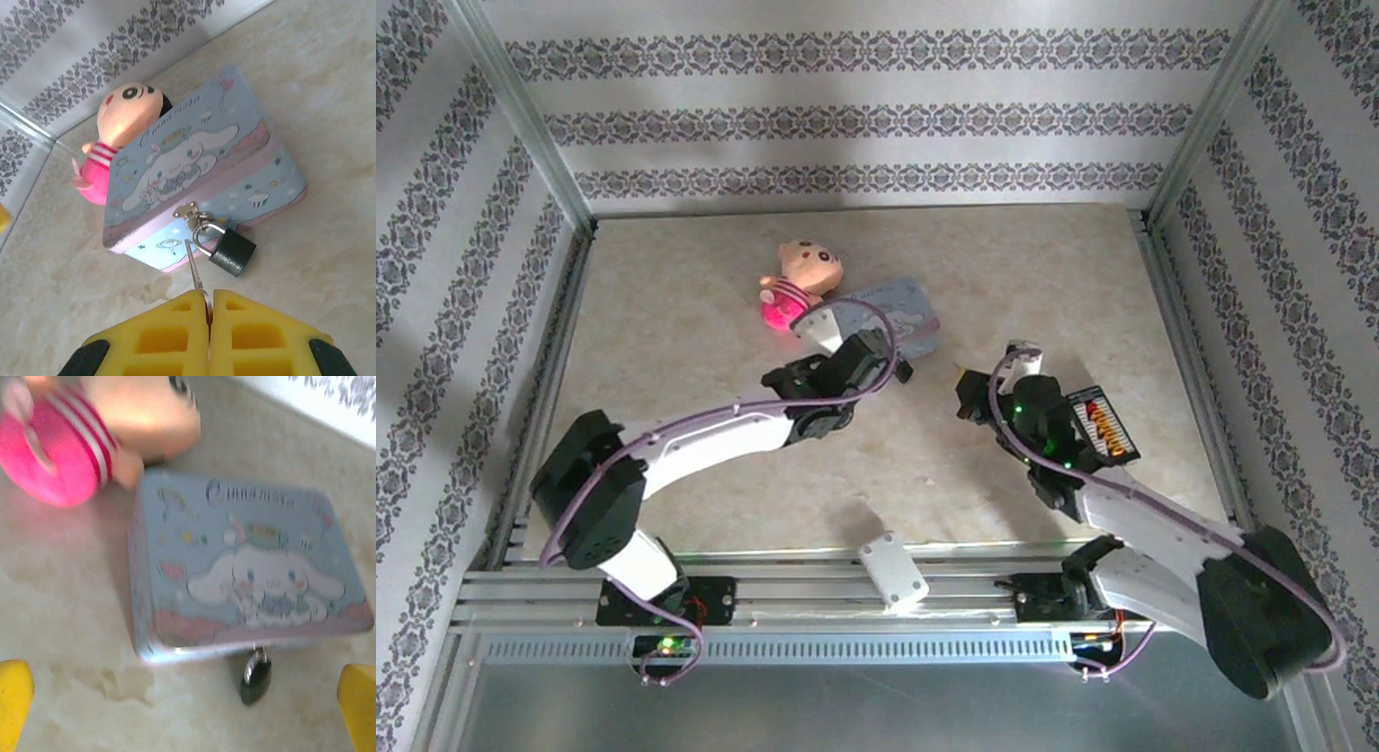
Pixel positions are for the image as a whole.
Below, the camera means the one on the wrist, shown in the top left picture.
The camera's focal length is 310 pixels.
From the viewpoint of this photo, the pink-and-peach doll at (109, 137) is 40.7 centimeters away.
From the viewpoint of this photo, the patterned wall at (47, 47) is 63.2 centimeters away.
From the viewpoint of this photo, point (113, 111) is 40.1 centimeters away.
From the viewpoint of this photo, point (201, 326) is 6.9 centimeters away.
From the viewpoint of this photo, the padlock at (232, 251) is 24.7 centimeters away.
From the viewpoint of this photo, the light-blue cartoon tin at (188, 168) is 25.1 centimeters away.
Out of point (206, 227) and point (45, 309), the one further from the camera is point (45, 309).
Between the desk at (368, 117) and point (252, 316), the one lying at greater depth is the desk at (368, 117).
